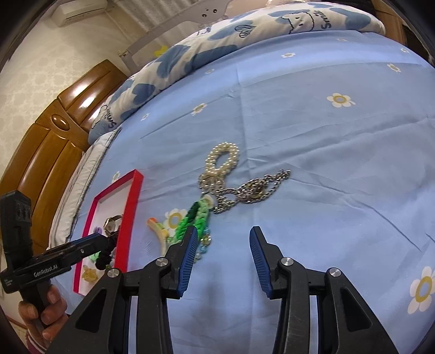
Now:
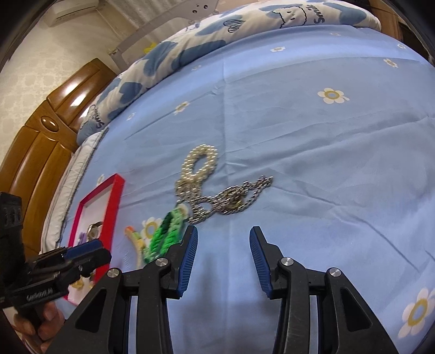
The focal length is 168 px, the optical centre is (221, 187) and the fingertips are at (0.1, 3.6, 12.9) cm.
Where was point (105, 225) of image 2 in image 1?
[124, 217]
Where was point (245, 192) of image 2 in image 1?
[266, 184]
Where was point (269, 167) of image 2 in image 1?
[287, 162]
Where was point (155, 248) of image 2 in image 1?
[181, 235]
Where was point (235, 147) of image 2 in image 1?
[255, 144]
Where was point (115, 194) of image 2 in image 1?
[134, 189]
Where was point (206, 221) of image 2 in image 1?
[231, 210]
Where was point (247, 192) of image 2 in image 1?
[268, 183]
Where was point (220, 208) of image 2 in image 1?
[243, 198]
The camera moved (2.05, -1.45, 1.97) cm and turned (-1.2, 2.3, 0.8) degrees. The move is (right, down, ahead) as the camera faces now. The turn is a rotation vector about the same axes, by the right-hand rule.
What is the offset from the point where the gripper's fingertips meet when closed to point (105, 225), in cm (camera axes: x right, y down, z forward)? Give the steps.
In image 1: (124, 217)
Lens distortion: too large to triangulate
Depth by eye ≈ 23.8 cm
Right of the camera ≈ -20.4 cm
Down from the camera ≈ 6.7 cm
Offset = (right, down, depth) − fingertips = (-20.4, 6.7, 23.8) − (0.1, 3.6, 12.9) = (-20.5, 3.1, 10.9) cm
Between the fingers? no
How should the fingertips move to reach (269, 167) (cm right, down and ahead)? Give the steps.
In image 1: (287, 162)
Lens distortion: too large to triangulate
Depth by eye ≈ 18.1 cm
Right of the camera ≈ 5.4 cm
Down from the camera ≈ -2.2 cm
Offset = (right, down, depth) − fingertips = (5.4, -2.2, 18.1) − (0.1, 3.6, 12.9) = (5.3, -5.8, 5.2) cm
Between the fingers? no
